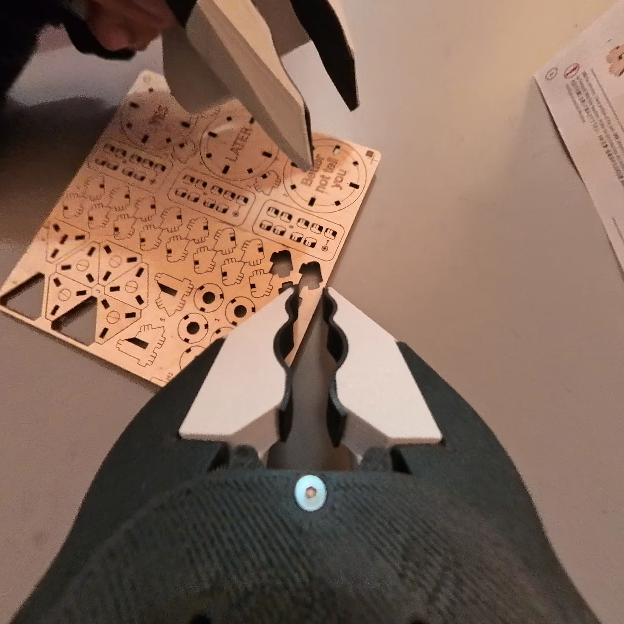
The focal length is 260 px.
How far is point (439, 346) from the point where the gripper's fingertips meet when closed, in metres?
0.087

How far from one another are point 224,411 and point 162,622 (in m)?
0.037

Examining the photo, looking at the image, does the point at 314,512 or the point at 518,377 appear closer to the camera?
the point at 314,512

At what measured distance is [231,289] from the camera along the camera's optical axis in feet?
0.535

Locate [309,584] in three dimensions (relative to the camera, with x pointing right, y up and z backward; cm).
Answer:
(0.0, -4.1, -4.0)

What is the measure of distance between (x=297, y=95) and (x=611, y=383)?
235mm

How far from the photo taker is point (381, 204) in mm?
176

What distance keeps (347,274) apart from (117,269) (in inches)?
5.71

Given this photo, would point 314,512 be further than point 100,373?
No

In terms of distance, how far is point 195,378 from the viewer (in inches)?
3.10

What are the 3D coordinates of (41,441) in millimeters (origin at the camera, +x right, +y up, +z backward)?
(-154, -74, -150)

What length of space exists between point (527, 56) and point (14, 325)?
39.9 centimetres

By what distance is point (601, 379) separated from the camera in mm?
159

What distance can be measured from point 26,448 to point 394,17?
0.382m

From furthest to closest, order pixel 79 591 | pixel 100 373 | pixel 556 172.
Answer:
pixel 556 172, pixel 100 373, pixel 79 591

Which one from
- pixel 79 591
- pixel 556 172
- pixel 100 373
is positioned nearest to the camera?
pixel 79 591

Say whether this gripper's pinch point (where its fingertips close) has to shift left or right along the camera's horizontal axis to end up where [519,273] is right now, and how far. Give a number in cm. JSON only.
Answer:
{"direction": "right", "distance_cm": 13.4}

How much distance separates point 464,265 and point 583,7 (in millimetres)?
238

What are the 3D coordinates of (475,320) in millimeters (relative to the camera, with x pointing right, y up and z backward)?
(103, -5, -165)

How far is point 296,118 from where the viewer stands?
111 mm

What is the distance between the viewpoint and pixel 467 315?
165 millimetres

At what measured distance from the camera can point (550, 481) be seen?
0.490 ft

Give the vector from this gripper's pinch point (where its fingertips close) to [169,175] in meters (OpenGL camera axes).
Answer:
(-0.095, 0.077, -0.022)

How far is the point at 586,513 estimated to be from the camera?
0.147 metres

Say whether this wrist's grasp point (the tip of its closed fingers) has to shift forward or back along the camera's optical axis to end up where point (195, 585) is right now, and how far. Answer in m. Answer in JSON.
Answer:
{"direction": "back", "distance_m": 0.113}

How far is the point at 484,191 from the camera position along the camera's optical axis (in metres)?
0.179

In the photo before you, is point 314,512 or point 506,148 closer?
point 314,512
